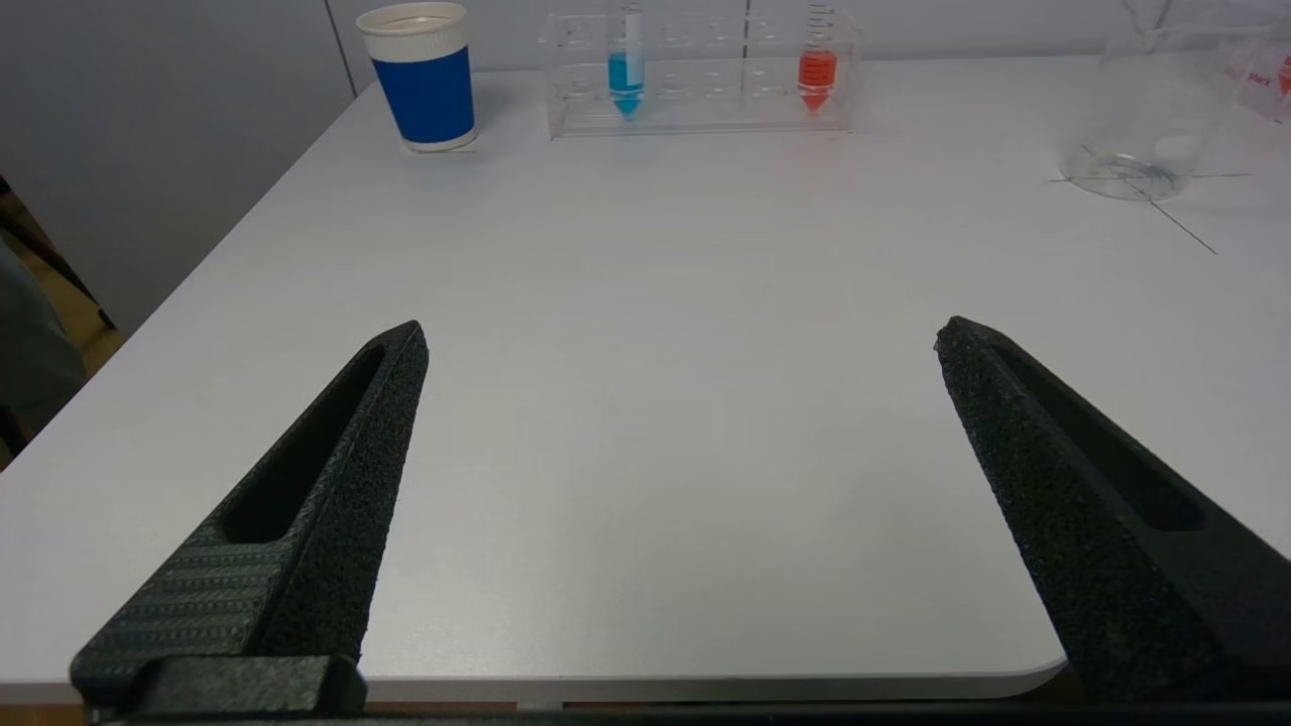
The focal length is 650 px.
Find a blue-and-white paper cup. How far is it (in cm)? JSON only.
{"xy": [415, 31], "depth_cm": 44.0}
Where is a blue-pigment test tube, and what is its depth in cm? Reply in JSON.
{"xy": [625, 64], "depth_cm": 50.3}
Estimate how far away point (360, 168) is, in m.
0.494
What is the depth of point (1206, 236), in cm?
38.5
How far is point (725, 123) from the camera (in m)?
0.529
